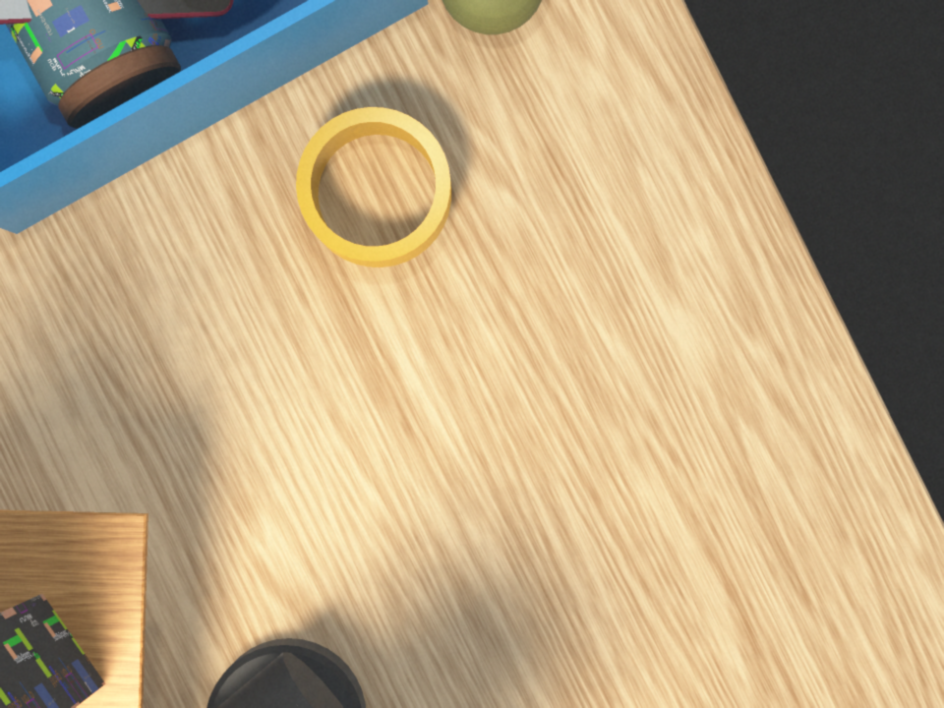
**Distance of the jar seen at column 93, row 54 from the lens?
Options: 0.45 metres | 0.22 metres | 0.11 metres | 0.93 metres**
0.93 metres

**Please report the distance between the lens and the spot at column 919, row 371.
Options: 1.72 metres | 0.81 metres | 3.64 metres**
1.72 metres

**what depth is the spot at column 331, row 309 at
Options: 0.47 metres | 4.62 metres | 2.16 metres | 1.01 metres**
1.01 metres

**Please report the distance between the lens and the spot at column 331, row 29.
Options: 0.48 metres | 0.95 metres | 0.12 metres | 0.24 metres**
0.95 metres

